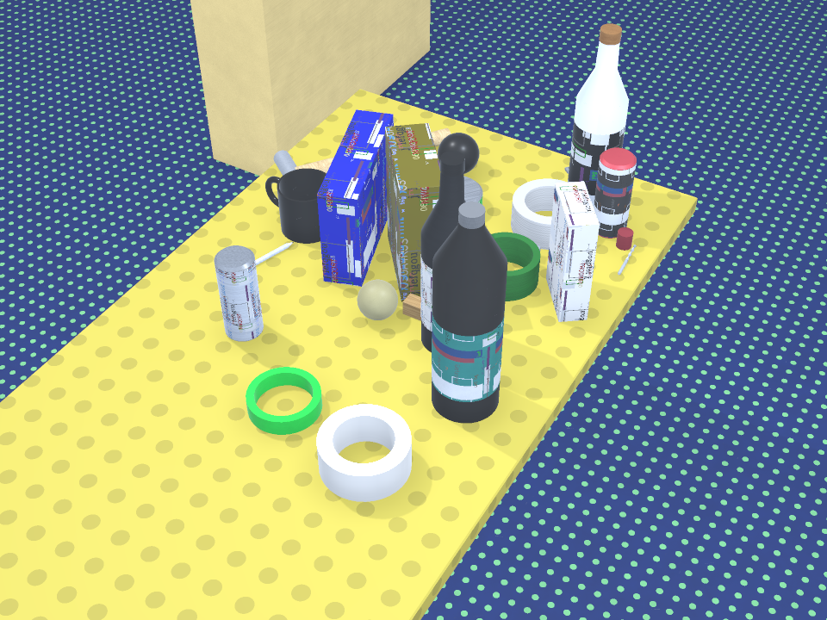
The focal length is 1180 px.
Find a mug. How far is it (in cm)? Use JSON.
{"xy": [295, 212], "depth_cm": 173.2}
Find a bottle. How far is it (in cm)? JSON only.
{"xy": [468, 319], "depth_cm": 138.1}
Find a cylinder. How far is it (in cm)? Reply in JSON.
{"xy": [624, 238], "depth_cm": 174.0}
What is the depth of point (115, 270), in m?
2.684
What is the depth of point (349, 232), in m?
1.633
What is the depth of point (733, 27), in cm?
347.7
